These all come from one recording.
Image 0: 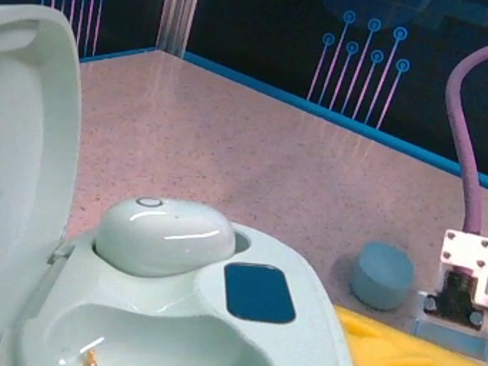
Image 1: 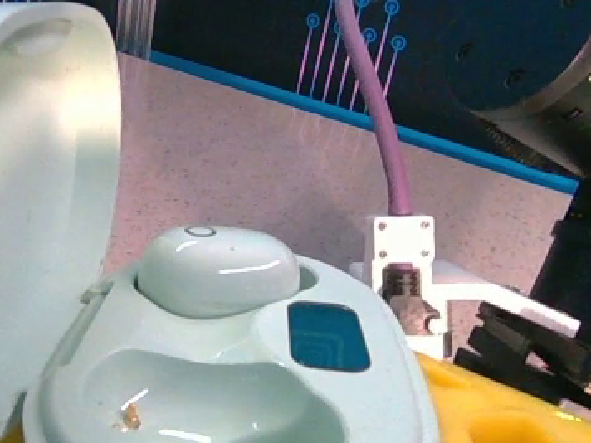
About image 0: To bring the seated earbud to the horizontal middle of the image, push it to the right.
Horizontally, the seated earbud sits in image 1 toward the left.
